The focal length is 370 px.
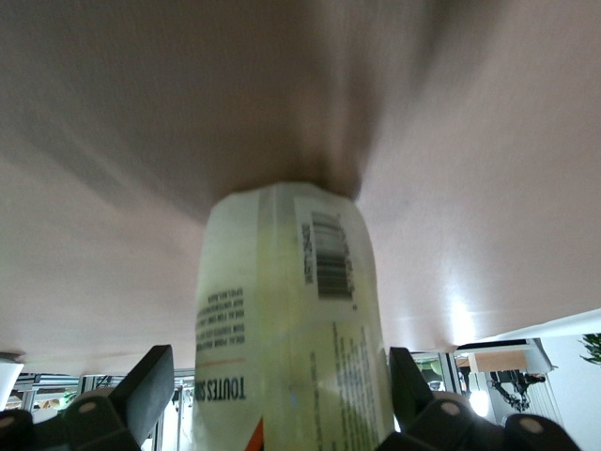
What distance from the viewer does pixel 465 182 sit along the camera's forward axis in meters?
0.152

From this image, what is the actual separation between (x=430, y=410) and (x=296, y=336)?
0.044 meters

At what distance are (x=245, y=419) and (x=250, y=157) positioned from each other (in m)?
0.083

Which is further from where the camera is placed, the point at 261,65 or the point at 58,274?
the point at 58,274

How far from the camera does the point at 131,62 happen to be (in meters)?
0.085

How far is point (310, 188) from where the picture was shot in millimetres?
140

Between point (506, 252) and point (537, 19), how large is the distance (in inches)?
7.76

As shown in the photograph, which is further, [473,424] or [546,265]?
[546,265]

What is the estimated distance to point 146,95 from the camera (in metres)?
0.095

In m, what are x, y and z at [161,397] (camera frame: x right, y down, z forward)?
(-0.054, 0.064, 0.138)

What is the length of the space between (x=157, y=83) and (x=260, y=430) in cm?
10.0

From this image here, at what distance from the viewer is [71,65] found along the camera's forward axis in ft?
0.277

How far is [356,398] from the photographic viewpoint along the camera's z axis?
113 mm

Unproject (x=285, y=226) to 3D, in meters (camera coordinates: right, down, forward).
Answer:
(-0.006, -0.001, 0.127)

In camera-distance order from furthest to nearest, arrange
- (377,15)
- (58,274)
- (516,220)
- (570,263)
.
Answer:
(570,263) → (58,274) → (516,220) → (377,15)

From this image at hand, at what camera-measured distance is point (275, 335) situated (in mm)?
114

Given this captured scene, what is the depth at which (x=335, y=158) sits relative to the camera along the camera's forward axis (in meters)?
0.129
